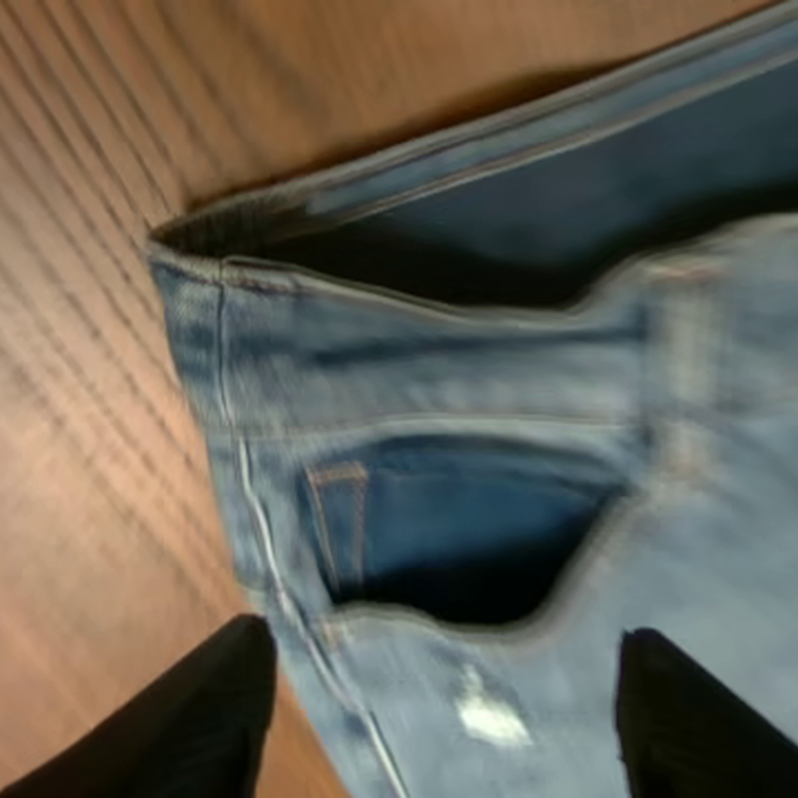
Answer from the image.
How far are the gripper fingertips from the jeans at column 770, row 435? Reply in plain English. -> approx 0.125m
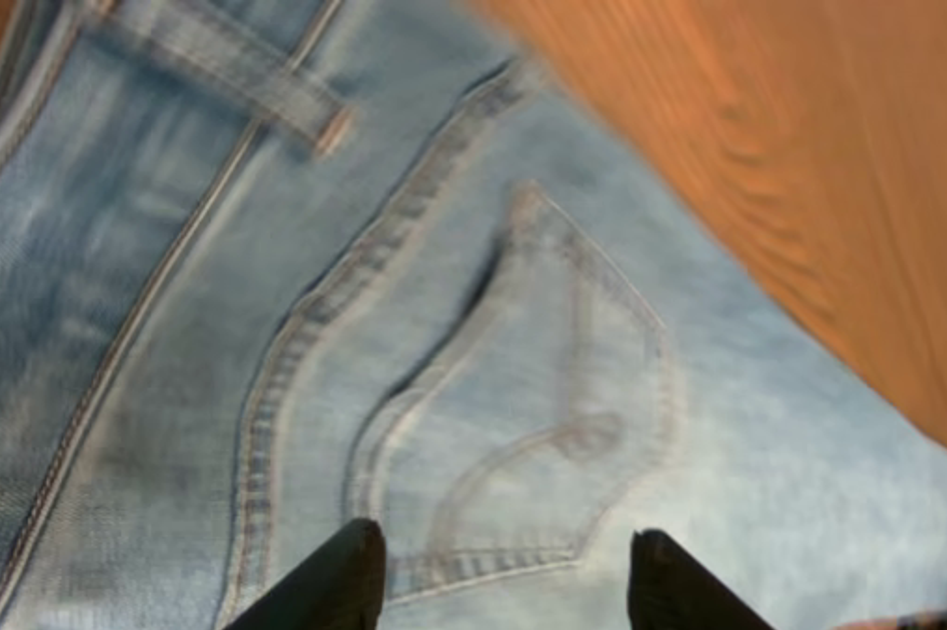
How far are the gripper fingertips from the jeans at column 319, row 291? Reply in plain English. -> approx 0.093m
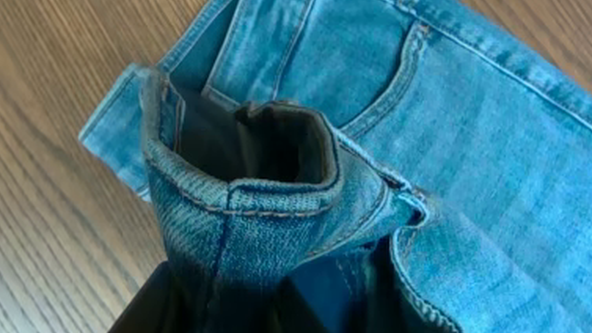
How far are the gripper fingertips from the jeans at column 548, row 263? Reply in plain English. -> approx 0.252m
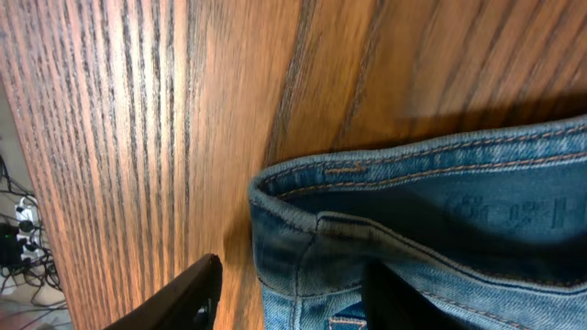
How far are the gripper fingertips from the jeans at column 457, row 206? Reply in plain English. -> approx 0.052m
